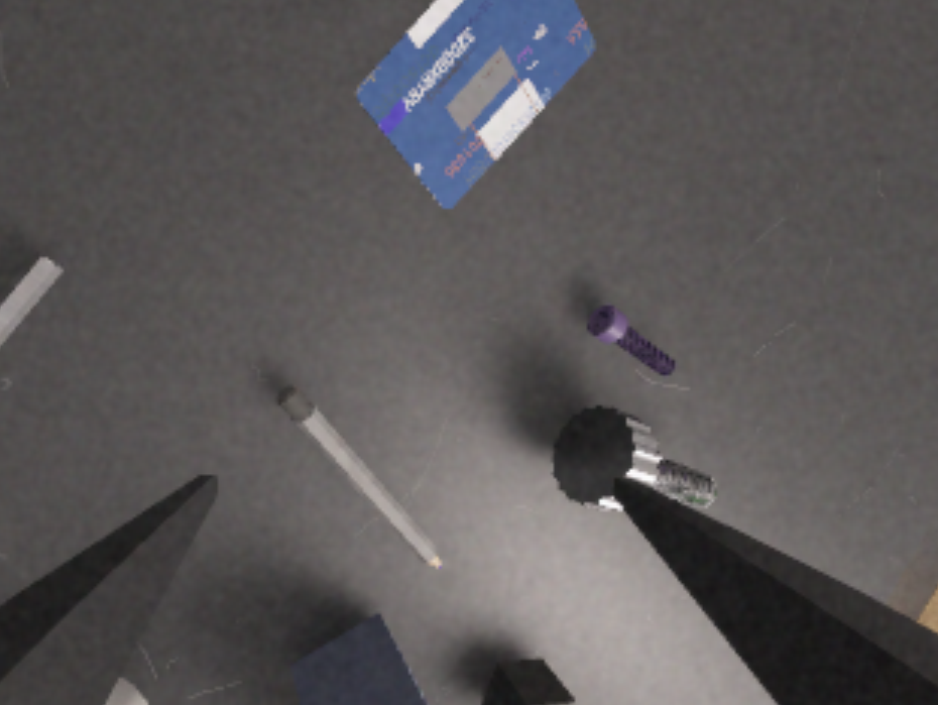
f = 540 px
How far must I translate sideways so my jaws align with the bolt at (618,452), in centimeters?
I'd say 9.8cm right.
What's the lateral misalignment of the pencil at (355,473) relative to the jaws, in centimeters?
Estimate: 1.9cm left.
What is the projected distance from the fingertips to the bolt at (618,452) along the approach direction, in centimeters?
11.2cm from the fingertips.
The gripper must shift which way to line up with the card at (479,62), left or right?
It's right for the card at (479,62).
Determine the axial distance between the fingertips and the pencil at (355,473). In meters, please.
Roughly 0.101m ahead of the tips.
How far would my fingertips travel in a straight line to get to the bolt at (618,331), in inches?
The bolt at (618,331) is 6.5in away.
